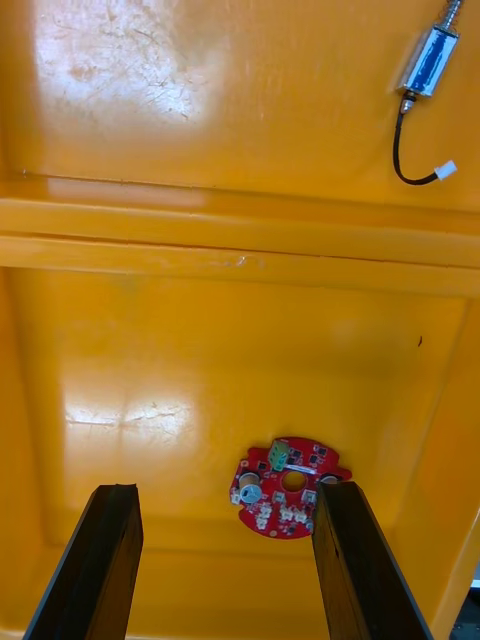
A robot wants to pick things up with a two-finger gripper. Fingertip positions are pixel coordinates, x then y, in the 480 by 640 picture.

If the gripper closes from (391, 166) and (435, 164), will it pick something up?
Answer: Yes

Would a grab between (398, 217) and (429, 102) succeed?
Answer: No

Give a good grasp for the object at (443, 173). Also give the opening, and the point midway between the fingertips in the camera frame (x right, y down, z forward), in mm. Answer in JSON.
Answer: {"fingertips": [[381, 165], [445, 159]], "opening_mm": 34, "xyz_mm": [98, -79, 209]}

